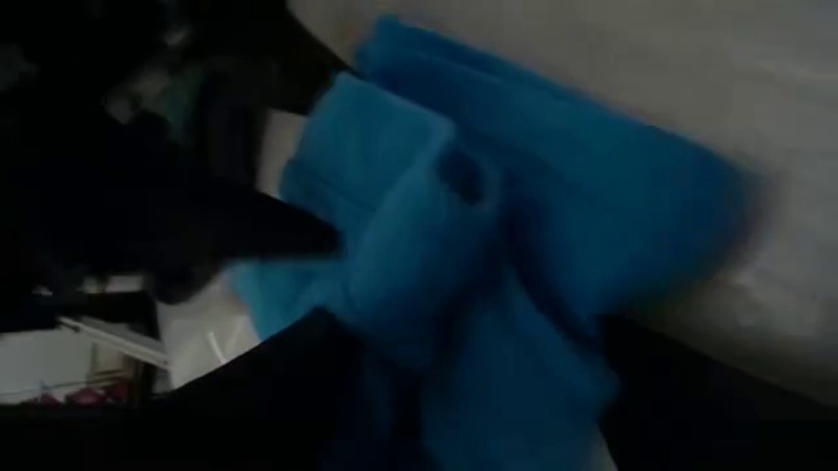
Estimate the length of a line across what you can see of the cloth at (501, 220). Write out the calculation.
Real size ≈ 8.8 cm
Edge pixels: (418, 395), (565, 88)
Apparent size = √((565 - 418)² + (395 - 88)²) = 340 px
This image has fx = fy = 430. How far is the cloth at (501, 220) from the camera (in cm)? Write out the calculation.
Depth = focal length × real size / apparent size = 430 × 8.8 / 340 = 11.1 cm
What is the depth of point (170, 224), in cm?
12.5
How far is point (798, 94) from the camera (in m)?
0.077
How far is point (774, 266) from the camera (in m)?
0.079
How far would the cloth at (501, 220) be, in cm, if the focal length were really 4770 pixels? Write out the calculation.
Depth = focal length × real size / apparent size = 4770 × 8.8 / 340 = 123.5 cm
